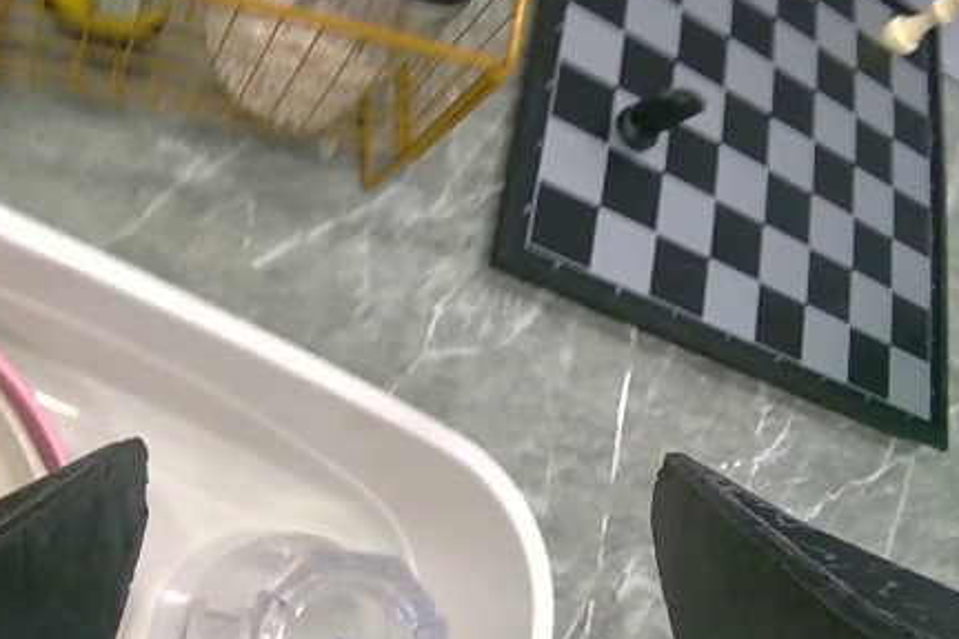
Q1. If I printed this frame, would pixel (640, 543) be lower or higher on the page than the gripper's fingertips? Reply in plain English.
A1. In the frame, pixel (640, 543) appears lower than the gripper's fingertips.

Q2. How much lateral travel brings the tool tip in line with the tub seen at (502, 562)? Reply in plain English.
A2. I need to move sideways to line up with the tub seen at (502, 562), and the move is 3 centimeters right.

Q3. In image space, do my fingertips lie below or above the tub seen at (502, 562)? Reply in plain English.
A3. In the picture, the fingertips are above the tub seen at (502, 562).

